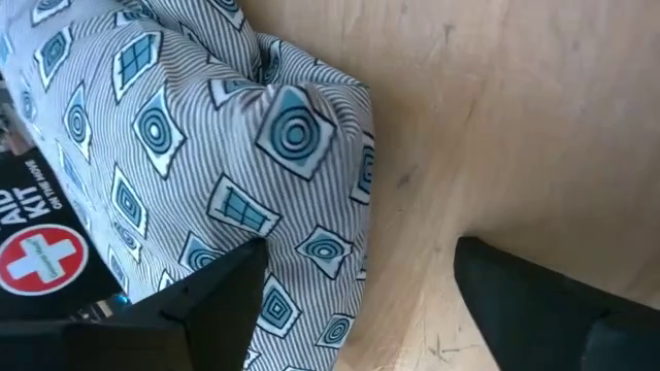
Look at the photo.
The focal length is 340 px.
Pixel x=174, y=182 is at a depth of 10 cm.
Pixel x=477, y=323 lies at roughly 9 cm from the camera.
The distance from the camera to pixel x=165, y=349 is 5 cm.
